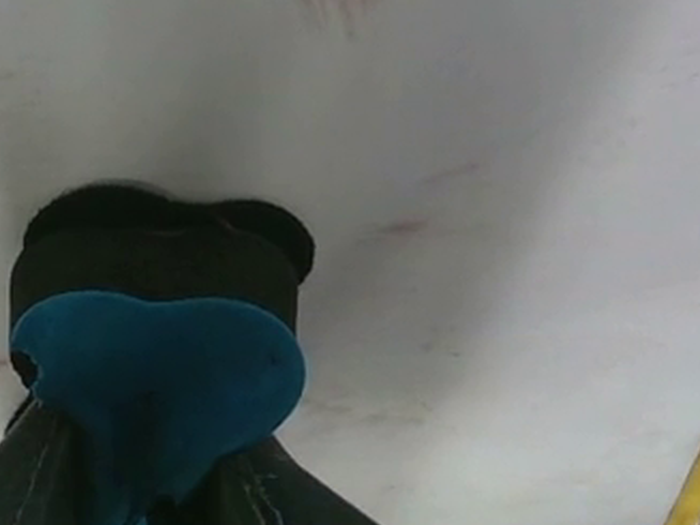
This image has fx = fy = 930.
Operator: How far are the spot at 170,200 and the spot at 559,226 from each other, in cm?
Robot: about 6.4 centimetres
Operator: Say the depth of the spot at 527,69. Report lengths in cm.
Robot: about 12.8 centimetres
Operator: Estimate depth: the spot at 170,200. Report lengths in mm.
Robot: about 120 millimetres
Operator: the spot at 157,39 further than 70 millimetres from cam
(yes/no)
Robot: yes
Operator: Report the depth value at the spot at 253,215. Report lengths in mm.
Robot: about 124 millimetres
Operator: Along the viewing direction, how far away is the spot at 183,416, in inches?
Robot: about 4.4 inches
